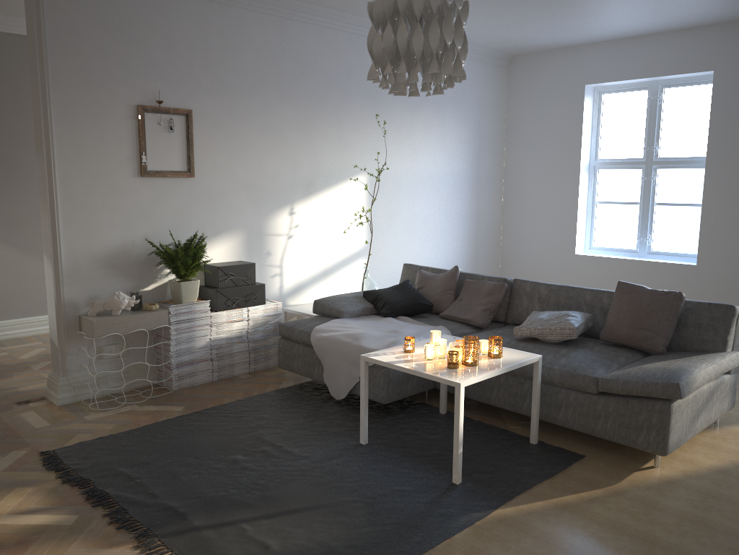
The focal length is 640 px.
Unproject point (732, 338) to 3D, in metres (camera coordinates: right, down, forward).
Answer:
(2.08, 0.29, 3.67)

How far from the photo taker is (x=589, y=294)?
13.9 ft

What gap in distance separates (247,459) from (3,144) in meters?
4.07

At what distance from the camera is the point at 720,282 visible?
5740 millimetres

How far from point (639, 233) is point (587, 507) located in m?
4.28

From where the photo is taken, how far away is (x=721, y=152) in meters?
5.62

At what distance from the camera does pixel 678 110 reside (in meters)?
6.08

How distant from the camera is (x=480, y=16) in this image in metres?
5.32

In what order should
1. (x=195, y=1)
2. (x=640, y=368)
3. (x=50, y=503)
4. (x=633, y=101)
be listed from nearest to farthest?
(x=50, y=503) → (x=640, y=368) → (x=195, y=1) → (x=633, y=101)

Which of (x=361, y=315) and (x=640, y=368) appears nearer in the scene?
(x=640, y=368)

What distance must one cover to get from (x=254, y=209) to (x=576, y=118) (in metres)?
3.58

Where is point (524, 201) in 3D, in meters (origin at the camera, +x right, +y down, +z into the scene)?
(1.71, -0.95, 7.09)

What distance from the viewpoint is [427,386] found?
163 inches

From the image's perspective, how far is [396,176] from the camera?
6038 mm

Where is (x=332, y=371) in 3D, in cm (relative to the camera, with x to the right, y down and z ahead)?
(-24, 54, 413)

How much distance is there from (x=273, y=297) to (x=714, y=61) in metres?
4.32

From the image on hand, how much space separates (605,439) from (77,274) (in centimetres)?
331

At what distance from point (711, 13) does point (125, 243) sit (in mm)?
4893

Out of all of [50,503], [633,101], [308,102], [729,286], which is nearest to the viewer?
[50,503]

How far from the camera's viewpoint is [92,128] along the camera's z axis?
13.3 ft

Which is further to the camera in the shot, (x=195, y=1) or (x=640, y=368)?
(x=195, y=1)

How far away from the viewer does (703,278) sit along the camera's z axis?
584 cm

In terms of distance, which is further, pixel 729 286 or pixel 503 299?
pixel 729 286
